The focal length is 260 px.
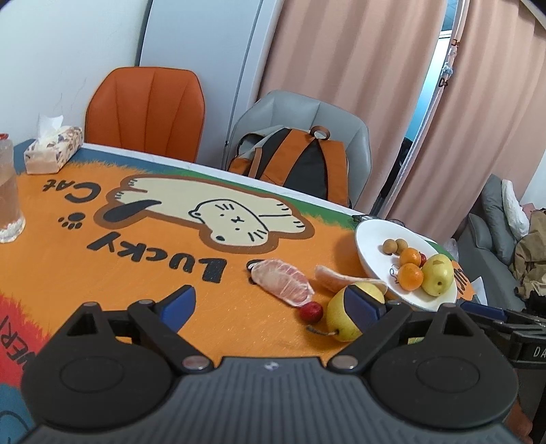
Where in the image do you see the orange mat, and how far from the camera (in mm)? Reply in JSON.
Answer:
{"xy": [102, 273], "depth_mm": 240}

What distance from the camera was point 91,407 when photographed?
3.5 centimetres

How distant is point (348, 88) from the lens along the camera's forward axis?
49.83 inches

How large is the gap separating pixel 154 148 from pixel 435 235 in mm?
2011

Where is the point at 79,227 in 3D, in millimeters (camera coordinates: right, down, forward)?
(-263, -1, 278)

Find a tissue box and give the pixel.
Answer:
(53, 150)

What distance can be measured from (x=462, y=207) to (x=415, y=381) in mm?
2123

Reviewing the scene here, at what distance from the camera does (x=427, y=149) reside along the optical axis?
1366 millimetres

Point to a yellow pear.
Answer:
[345, 318]

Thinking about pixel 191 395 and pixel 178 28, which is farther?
pixel 178 28

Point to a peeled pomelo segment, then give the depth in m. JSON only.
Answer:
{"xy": [283, 282], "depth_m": 0.289}

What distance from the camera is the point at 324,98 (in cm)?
131.6

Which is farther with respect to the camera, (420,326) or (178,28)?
(178,28)

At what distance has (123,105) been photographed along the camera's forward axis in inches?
30.43

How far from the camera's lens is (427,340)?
6.3 centimetres

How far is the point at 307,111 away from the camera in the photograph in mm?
819

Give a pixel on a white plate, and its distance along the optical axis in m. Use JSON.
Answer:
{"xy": [370, 243], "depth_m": 0.403}

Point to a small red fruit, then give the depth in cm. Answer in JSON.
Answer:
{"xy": [311, 311], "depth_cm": 26.3}

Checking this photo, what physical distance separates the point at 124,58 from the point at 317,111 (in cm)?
82.8

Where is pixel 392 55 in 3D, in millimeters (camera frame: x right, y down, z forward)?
(708, -1007, 1106)

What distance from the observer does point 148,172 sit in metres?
0.43

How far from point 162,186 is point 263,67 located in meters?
1.17

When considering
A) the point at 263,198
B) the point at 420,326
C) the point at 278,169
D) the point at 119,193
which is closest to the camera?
the point at 420,326
